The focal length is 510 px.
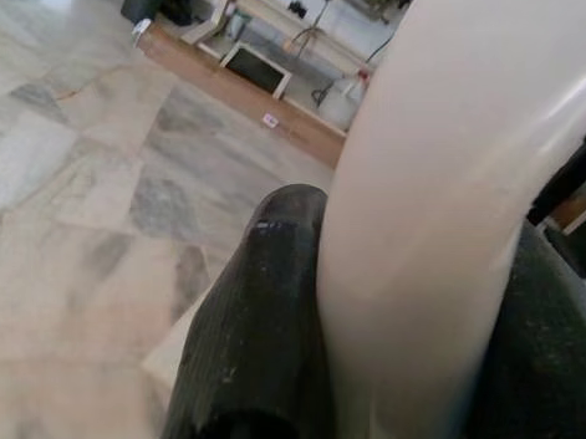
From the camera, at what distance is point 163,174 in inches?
50.39

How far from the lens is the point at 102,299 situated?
37.26 inches

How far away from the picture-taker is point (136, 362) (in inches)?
35.25

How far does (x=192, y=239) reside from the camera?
117.1 centimetres

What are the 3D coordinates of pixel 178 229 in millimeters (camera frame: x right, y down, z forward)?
(-266, 21, 1171)

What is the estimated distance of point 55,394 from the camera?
0.800 m

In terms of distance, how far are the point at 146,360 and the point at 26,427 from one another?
209mm

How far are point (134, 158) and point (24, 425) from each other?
0.692 m

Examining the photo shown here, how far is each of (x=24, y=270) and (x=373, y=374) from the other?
0.983m

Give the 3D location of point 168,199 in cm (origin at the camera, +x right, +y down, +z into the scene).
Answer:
(-30.3, -5.0, 122.5)

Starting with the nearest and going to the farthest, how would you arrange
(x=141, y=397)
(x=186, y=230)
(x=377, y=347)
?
(x=377, y=347)
(x=141, y=397)
(x=186, y=230)

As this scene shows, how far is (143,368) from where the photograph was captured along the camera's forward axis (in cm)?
89.5

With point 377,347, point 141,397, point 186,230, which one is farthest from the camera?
point 186,230

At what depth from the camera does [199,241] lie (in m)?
1.176

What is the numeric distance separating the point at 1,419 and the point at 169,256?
1.447ft

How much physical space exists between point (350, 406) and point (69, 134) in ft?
4.227

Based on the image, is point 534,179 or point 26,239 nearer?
point 534,179

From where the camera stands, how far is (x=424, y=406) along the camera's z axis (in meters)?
0.062

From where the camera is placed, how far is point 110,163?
1.209 m

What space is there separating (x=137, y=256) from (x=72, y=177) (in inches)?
9.82

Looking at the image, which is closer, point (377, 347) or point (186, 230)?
point (377, 347)

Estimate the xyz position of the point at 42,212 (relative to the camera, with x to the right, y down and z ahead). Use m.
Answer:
(-0.505, -0.016, 1.012)

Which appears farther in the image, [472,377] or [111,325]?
[111,325]
